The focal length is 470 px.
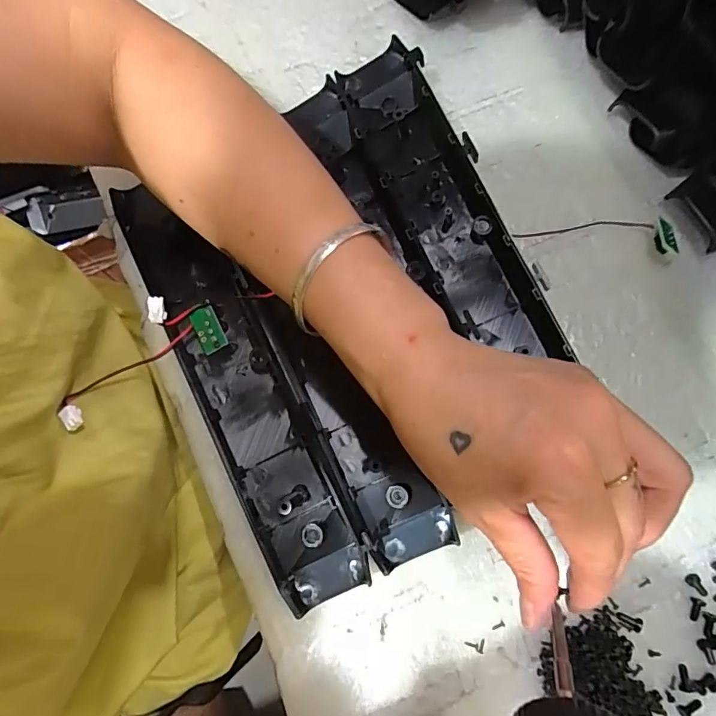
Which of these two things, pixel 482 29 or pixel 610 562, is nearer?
pixel 610 562

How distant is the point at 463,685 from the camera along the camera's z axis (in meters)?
0.259

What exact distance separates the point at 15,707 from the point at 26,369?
4.41 inches

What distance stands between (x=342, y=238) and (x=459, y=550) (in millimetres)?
191

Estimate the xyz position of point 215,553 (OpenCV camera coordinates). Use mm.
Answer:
(-99, 136, 329)

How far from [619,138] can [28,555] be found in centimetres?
38.0

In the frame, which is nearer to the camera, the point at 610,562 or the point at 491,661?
the point at 610,562

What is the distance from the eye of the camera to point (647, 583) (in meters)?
0.267

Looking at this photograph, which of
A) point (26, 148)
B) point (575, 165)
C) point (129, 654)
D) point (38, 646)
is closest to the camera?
point (38, 646)

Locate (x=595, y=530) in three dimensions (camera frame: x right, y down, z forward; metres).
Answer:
(0.075, 0.055, 0.150)

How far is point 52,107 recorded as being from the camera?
193 millimetres

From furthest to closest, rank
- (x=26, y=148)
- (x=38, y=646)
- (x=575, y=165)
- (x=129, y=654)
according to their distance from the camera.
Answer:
(x=575, y=165)
(x=129, y=654)
(x=26, y=148)
(x=38, y=646)

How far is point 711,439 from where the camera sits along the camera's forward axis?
0.930ft

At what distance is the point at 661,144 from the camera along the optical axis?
11.56 inches

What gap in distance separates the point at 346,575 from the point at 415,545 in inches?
1.66

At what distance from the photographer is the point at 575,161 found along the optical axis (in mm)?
309

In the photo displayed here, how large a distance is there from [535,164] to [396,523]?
0.809 ft

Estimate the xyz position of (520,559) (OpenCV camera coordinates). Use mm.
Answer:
(62, 77, 181)

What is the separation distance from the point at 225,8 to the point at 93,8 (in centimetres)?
19.6

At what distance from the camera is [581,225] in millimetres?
302

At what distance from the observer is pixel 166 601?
27.6 centimetres

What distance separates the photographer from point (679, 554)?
27.1cm

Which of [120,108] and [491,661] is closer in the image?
[120,108]
